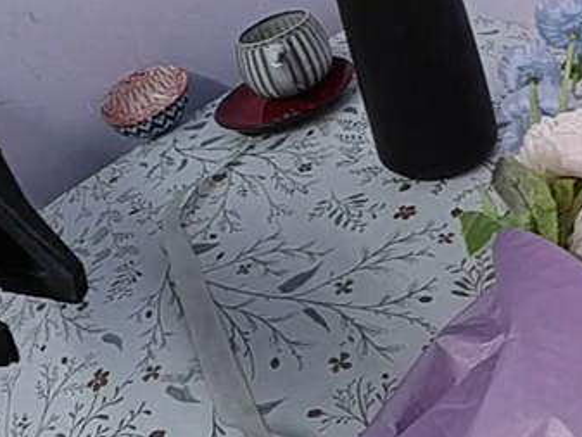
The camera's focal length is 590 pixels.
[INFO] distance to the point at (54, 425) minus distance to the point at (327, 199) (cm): -10.0
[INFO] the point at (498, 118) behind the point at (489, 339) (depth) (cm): 23.4
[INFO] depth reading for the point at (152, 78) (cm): 71.9
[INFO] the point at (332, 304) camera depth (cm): 36.9
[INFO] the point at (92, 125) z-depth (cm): 73.7
